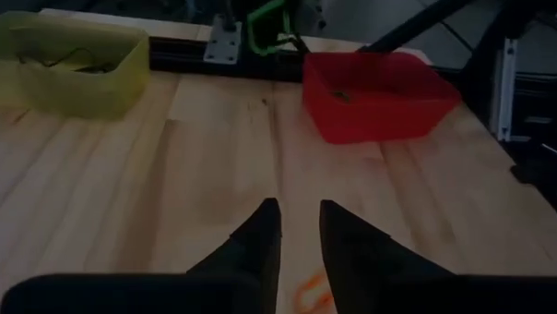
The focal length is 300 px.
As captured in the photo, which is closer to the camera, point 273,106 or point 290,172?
point 290,172

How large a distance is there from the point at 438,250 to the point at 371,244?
0.270 m

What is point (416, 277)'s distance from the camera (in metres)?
0.056

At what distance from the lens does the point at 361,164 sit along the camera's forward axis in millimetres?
366

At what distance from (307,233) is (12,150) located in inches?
12.67

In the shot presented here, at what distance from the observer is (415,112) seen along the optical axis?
0.379 m

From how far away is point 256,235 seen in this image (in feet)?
0.246

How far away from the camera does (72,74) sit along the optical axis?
0.316 m

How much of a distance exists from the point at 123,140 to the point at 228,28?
0.930ft

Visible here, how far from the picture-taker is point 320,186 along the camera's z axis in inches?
13.10

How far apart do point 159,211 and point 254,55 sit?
0.298 metres

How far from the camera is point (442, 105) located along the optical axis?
0.378 m

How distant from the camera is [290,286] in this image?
0.814 ft

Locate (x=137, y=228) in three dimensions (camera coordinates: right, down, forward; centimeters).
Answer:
(-12.8, 6.5, 26.8)

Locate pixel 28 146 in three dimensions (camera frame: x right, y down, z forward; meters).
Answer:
(-0.272, -0.011, 0.319)

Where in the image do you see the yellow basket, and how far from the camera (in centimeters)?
(67, 54), 42.5 centimeters

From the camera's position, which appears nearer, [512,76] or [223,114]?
[223,114]

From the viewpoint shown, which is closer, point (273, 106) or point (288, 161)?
point (288, 161)

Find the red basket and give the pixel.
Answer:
[378,105]
